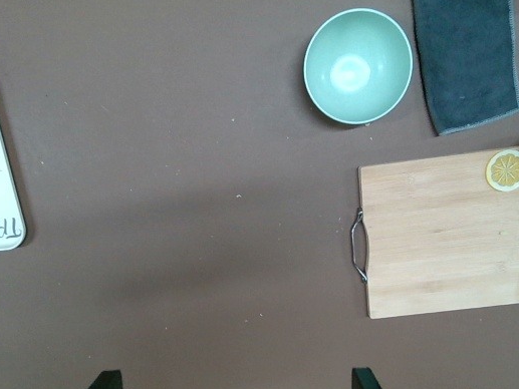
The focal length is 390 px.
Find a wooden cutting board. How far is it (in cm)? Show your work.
Location: (448, 238)
Opposite edges: (465, 153), (482, 306)
Size in pixels = √((482 − 465)² + (306 − 153)²) = 154 px
Physical size ≈ 23.5 cm
Depth = focal length × physical size ÷ size in pixels = 390 × 23.5 ÷ 154 = 59.5 cm
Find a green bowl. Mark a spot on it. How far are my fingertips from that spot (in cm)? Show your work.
Where the fingertips would meet: pixel (238, 375), depth ≈ 16.4 cm
Green bowl: pixel (358, 61), depth ≈ 50.9 cm
Ahead = object depth − fingertip depth = 50.9 − 16.4 = 34.5 cm
Right of the fingertips ≈ 13.5 cm
Down from the fingertips ≈ -28.7 cm
Total distance = √(ahead² + right² + down²) = √(34.5² + 13.5² + (-28.7)²) = 46.9 cm
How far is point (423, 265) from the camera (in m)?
0.577
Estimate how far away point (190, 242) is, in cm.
58.9
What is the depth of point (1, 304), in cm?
62.3
